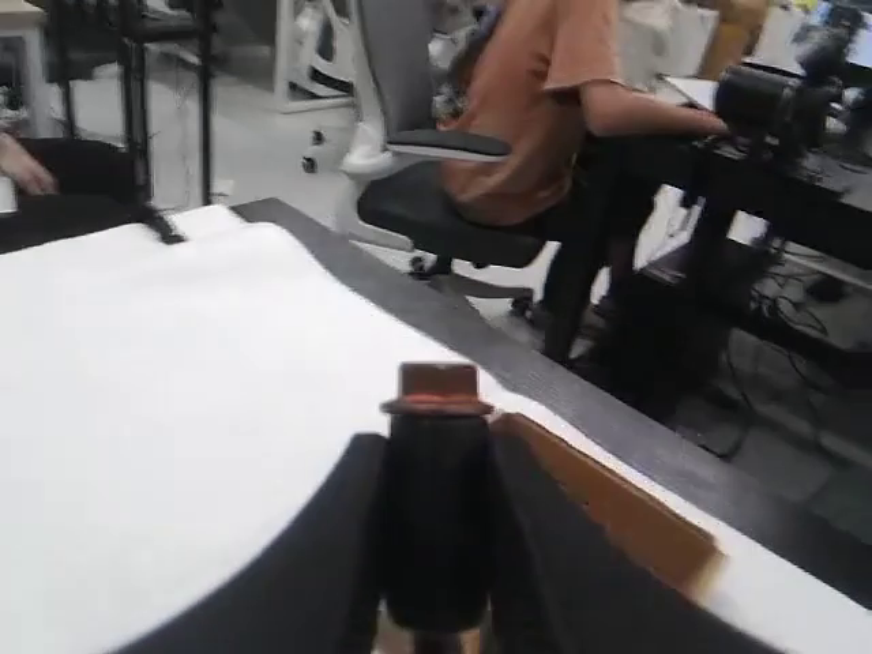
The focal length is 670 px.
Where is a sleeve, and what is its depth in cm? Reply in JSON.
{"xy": [586, 23], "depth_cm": 117.6}
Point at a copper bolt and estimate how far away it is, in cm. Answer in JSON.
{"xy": [433, 388], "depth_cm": 11.5}
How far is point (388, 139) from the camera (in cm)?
135.4
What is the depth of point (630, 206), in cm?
145.1
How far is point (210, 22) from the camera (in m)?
1.874
